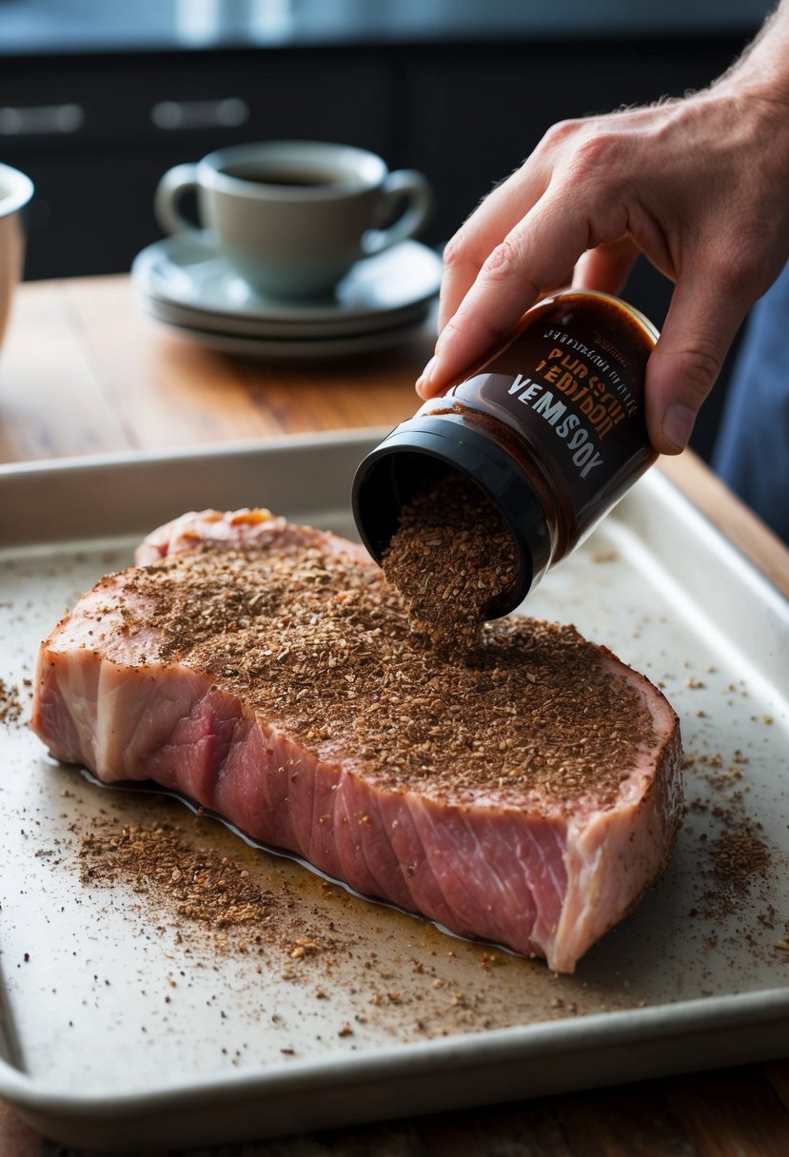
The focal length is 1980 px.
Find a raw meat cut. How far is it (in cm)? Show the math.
Position in the image: (370, 733)
Endpoints: (65, 617), (671, 844)
Apparent size = √((671 - 65)² + (844 - 617)²) = 647 px
Real size ≈ 20.4 cm
Distance from the camera = focal length × real size / apparent size = 1980 × 20.4 / 647 = 62.4 cm
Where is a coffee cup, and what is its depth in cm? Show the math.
Position in the image: (295, 210)
Endpoints: (154, 206), (427, 215)
Apparent size = √((427 - 154)² + (215 - 206)²) = 273 px
Real size ≈ 12.5 cm
Distance from the camera = focal length × real size / apparent size = 1980 × 12.5 / 273 = 90.7 cm
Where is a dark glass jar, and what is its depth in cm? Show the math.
Position in the image: (530, 433)
Endpoints: (373, 556), (655, 333)
Apparent size = √((655 - 373)² + (556 - 333)²) = 360 px
Real size ≈ 10.7 cm
Distance from the camera = focal length × real size / apparent size = 1980 × 10.7 / 360 = 58.9 cm
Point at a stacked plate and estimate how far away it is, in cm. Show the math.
Position in the image: (285, 325)
Endpoints: (137, 293), (428, 309)
Apparent size = √((428 - 137)² + (309 - 293)²) = 291 px
Real size ≈ 13.4 cm
Distance from the camera = focal length × real size / apparent size = 1980 × 13.4 / 291 = 91.2 cm
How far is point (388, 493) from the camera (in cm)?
64.2
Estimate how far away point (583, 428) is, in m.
0.584
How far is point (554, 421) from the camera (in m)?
0.578
